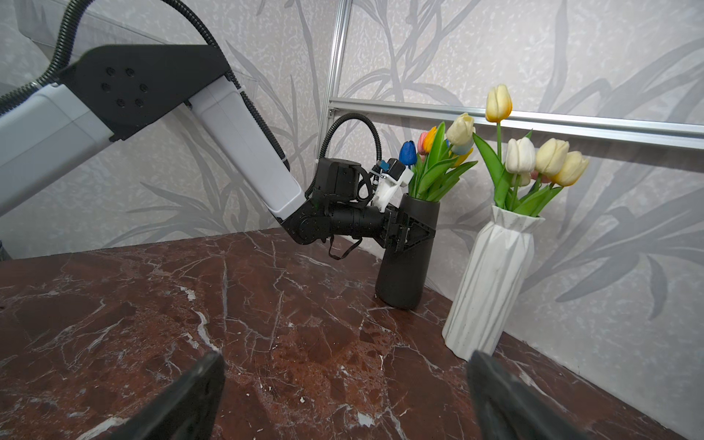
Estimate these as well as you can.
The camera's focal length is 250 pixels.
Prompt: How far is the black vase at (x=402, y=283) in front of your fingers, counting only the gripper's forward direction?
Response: 32.5 cm in the pointing direction.

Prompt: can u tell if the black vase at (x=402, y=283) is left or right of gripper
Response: Right, no doubt.

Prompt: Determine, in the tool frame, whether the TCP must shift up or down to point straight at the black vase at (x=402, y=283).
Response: It's down.

